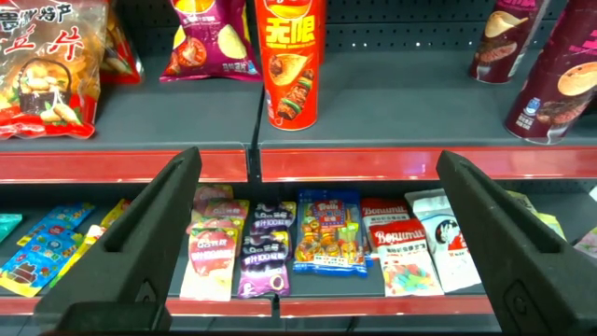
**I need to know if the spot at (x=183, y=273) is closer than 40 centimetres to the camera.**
nope

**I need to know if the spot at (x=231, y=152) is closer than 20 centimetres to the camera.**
nope

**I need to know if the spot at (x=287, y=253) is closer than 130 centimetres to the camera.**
yep

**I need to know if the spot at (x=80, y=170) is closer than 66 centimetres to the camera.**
yep

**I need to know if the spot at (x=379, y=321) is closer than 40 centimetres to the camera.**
nope

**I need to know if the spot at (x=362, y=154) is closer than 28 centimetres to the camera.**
nope

